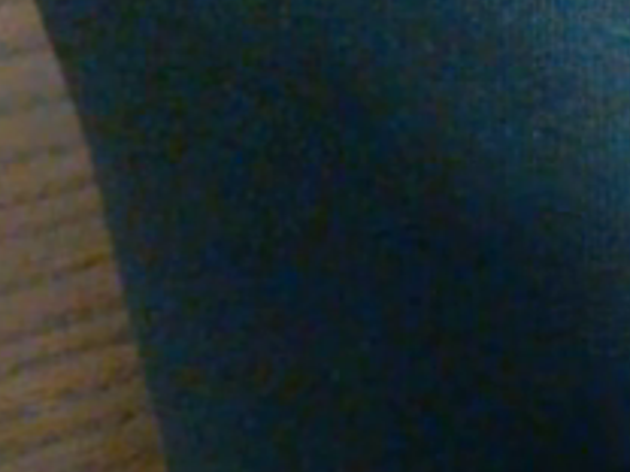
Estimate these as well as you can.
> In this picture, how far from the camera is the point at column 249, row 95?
Its depth is about 89mm.
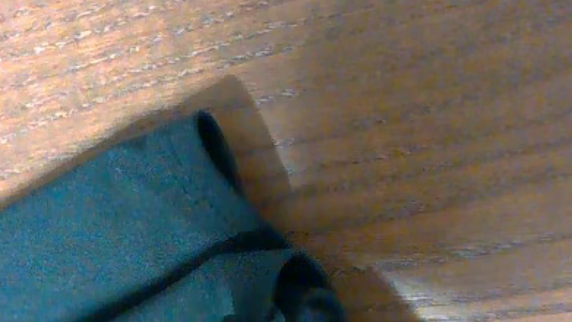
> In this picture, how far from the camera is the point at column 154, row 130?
Its depth is about 110mm.
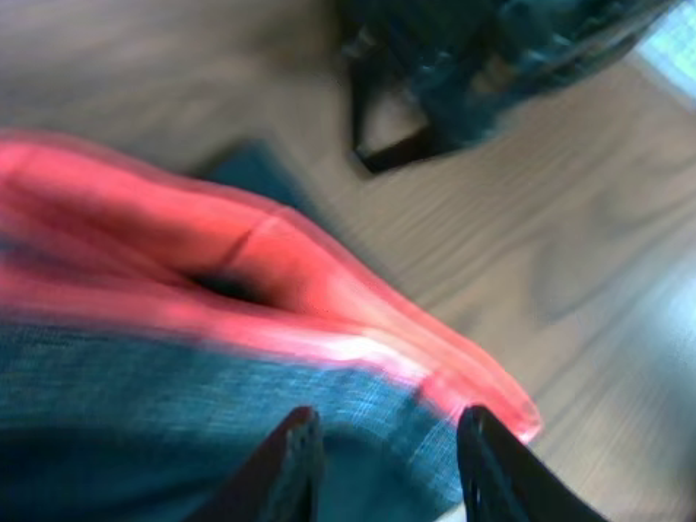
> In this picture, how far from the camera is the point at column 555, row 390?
Its depth is about 277mm.
